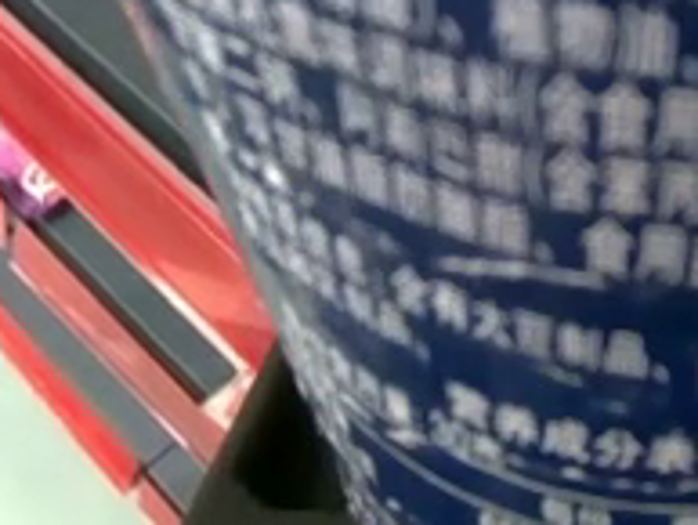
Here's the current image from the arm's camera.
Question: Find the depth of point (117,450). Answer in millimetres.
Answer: around 1262 mm

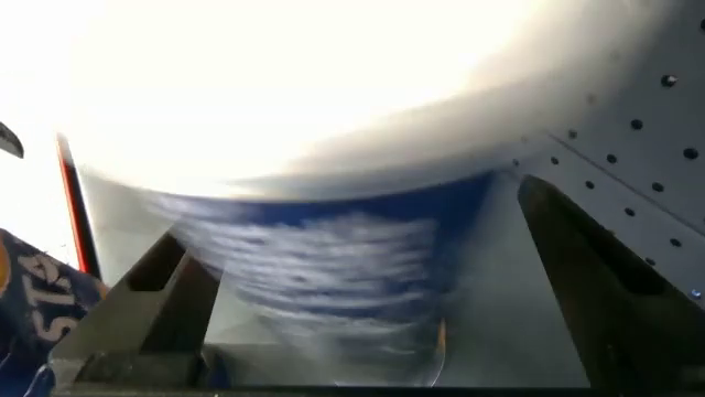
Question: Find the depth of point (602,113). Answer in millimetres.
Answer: around 192 mm

